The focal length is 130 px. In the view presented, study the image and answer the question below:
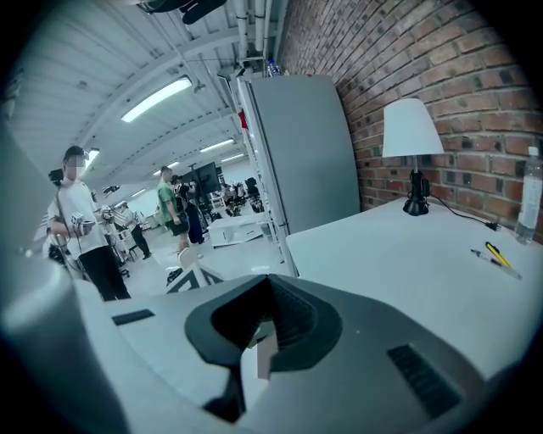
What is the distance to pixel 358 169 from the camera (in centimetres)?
70.8

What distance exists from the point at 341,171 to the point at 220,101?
3.04 metres

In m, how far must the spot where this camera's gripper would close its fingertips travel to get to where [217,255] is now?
2.19

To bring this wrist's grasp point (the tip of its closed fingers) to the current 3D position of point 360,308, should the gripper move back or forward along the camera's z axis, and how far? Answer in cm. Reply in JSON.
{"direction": "back", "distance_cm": 5.8}

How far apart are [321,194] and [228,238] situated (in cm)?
191.0

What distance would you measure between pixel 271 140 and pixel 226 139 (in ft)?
11.20

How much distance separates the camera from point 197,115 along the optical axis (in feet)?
7.80

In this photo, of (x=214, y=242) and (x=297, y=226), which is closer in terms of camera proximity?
(x=297, y=226)

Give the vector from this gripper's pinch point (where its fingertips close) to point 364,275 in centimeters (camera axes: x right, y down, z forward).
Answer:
(18.7, 6.5, 8.8)

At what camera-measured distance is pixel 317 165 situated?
634 mm

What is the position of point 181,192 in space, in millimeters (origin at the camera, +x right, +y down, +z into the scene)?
(-1901, -423, 2466)

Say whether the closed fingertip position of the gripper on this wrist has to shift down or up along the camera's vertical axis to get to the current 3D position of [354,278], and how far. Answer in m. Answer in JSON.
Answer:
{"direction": "down", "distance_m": 0.070}

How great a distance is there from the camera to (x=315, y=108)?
55.3cm

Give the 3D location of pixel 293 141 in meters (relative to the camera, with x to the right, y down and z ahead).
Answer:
(0.128, -0.355, 0.594)

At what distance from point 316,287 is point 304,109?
0.77 meters

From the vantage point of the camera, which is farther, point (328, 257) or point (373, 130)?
point (373, 130)

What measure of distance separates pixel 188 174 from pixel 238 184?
1450 millimetres

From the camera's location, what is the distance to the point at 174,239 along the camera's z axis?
325.7 cm

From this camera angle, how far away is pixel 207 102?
205.1 centimetres

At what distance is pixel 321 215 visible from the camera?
0.71 meters

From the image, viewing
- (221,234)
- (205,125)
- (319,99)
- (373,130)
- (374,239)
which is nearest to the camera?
(374,239)

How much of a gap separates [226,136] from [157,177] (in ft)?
8.65

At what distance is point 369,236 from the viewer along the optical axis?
29.4 cm

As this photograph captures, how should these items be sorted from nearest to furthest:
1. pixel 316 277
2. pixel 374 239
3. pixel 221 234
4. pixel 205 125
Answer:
pixel 316 277 < pixel 374 239 < pixel 221 234 < pixel 205 125

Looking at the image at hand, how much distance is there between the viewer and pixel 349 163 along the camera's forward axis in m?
0.64

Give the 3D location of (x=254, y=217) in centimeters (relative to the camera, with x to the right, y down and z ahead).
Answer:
(-26.3, 9.3, 230.4)

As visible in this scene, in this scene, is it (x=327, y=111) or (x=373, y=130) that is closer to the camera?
(x=373, y=130)
